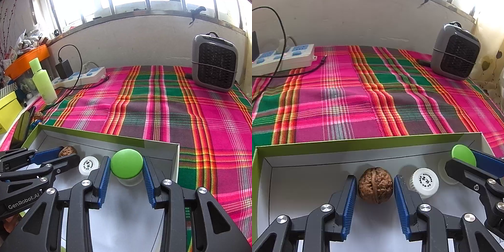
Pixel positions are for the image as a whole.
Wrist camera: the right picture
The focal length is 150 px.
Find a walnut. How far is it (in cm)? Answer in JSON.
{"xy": [375, 188], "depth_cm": 10.6}
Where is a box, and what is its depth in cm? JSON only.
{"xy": [307, 147], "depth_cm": 11.0}
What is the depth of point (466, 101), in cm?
26.5
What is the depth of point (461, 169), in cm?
11.3
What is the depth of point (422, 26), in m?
0.39
